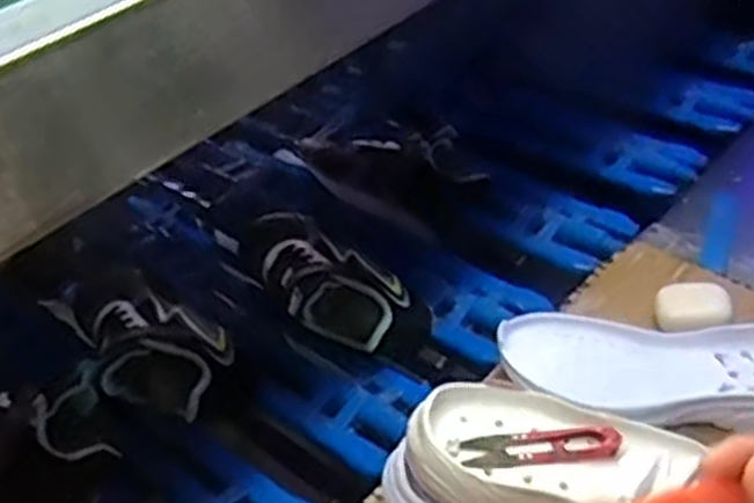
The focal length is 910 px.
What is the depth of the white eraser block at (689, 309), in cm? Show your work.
Opposite edges: (653, 309), (731, 302)
Physical size ≈ 6.2 cm
Apparent size = √((731 - 653)² + (309 - 302)²) = 78 px
Distance from the camera = focal length · physical size / apparent size = 910 · 6.2 / 78 = 72.3 cm
